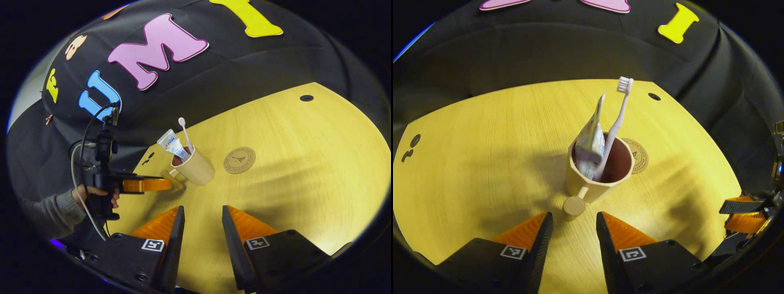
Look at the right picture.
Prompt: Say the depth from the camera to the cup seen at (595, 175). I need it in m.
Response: 0.149 metres

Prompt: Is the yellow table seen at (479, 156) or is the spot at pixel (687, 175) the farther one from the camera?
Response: the spot at pixel (687, 175)

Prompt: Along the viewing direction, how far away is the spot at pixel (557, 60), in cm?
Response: 33.1 centimetres

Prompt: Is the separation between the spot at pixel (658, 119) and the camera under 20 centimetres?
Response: no

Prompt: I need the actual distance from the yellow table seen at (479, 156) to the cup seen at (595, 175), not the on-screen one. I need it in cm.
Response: 22.2 centimetres

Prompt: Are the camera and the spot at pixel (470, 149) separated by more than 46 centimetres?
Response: no

